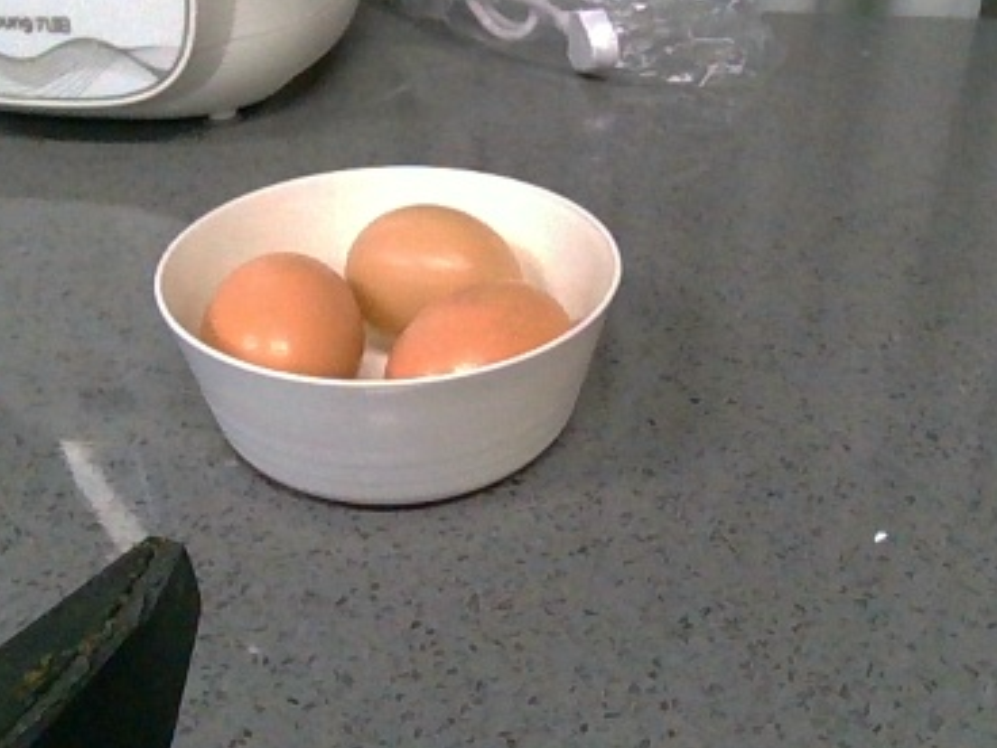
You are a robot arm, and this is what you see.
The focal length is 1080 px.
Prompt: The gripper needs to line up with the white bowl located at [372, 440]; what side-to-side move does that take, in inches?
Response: Left by 1.7 in.

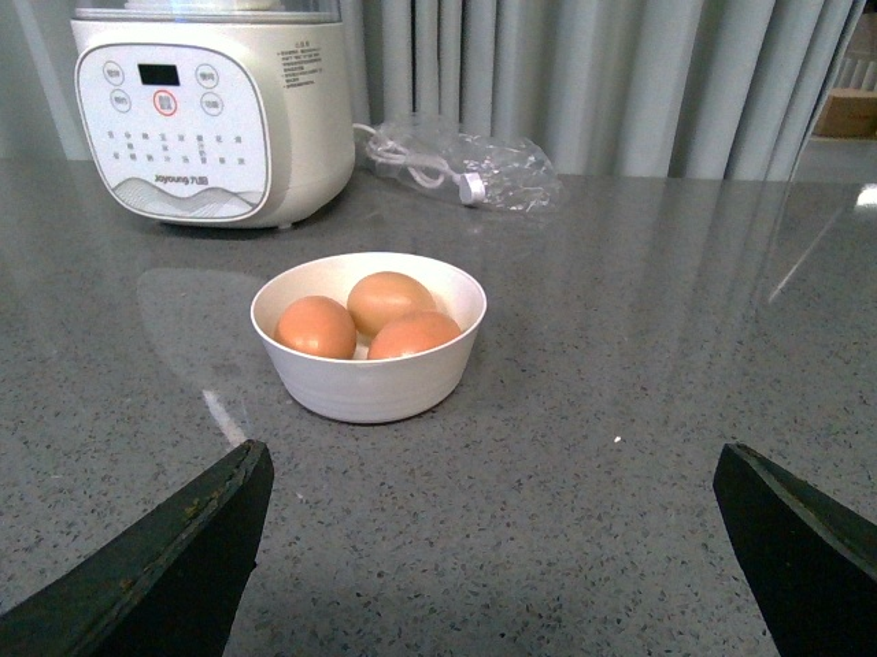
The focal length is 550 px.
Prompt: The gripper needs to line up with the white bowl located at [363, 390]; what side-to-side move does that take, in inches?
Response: Left by 1.7 in.

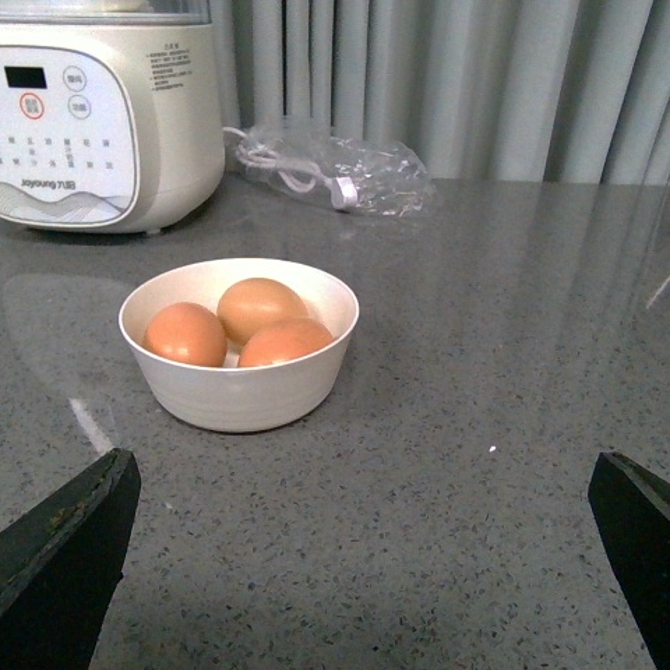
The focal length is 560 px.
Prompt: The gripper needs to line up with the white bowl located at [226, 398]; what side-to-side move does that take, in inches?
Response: Left by 1.8 in.

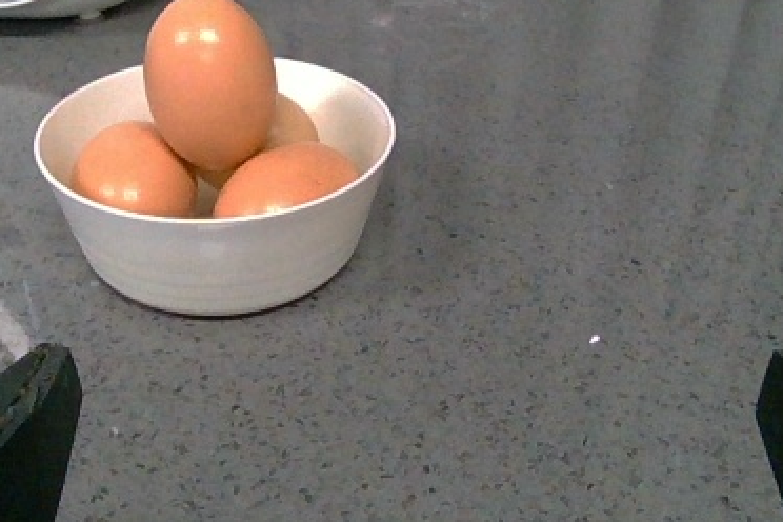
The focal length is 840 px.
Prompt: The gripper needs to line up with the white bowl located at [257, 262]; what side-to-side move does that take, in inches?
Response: Left by 1.2 in.

